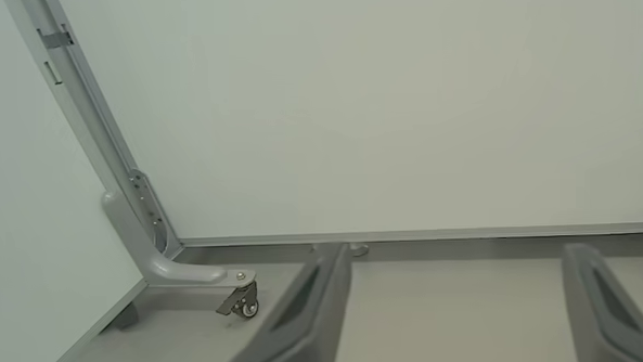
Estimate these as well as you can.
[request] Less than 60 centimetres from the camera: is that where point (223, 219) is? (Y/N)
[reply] N
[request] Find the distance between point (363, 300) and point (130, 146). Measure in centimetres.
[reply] 51.5 centimetres
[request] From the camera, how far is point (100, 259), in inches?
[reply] 37.2 inches
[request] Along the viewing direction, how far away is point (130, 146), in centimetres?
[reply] 106.5 centimetres
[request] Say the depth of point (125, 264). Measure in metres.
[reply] 0.990 metres
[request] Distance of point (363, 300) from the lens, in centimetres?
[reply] 91.1 centimetres
